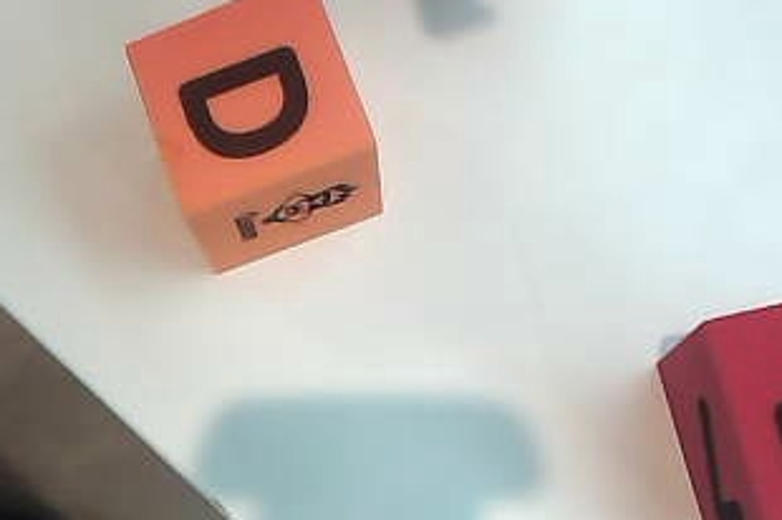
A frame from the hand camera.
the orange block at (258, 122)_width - 5 centimetres.
